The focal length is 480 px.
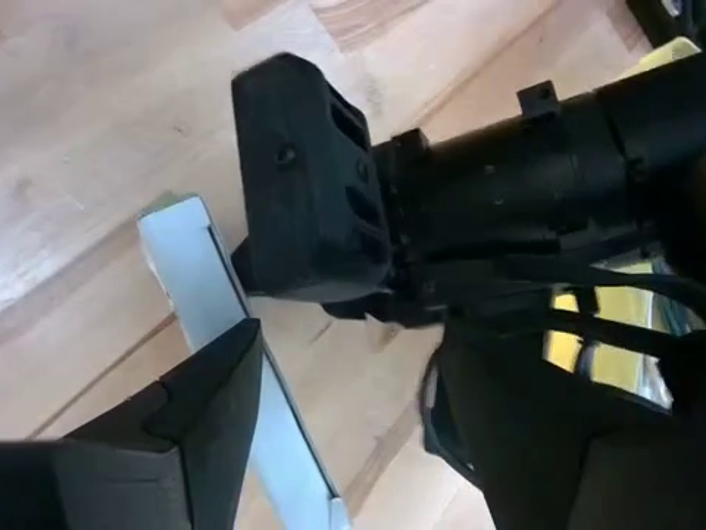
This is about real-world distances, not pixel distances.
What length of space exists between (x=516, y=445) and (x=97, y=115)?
204 mm

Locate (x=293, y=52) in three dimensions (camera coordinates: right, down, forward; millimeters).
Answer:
(-32, -113, 253)

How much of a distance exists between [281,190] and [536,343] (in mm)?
96

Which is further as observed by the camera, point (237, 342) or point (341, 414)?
point (341, 414)

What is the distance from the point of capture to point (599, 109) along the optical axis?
0.451ft

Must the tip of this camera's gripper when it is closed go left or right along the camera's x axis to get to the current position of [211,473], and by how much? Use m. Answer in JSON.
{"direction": "left", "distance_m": 0.023}

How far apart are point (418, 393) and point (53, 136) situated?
21.5 centimetres

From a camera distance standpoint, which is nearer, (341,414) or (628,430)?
(628,430)

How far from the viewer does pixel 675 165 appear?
128 mm

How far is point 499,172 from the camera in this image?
0.141 m

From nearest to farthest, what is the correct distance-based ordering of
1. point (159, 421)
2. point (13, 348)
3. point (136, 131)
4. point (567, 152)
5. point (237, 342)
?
point (159, 421), point (237, 342), point (567, 152), point (13, 348), point (136, 131)

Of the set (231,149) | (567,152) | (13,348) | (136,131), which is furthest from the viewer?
(231,149)

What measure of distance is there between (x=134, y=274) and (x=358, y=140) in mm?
133

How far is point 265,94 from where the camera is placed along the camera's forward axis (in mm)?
100

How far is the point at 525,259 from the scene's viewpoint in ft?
0.455

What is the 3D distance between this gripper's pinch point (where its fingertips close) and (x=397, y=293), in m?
0.041

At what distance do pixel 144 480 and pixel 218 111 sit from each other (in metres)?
0.208

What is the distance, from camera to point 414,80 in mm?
293

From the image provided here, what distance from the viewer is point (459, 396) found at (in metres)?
0.108

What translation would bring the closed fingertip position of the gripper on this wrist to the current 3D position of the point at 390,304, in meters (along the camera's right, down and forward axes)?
(0.009, -0.006, 0.041)

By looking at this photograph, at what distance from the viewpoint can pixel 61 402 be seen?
17.8 centimetres

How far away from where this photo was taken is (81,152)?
0.193 m

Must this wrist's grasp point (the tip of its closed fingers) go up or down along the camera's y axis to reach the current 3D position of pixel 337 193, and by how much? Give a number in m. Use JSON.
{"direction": "up", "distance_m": 0.031}

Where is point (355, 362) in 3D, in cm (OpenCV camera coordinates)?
(0.1, 5.0, 24.7)

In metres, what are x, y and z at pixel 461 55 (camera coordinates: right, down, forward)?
(0.070, -0.137, 0.316)

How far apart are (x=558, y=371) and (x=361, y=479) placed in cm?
18.3
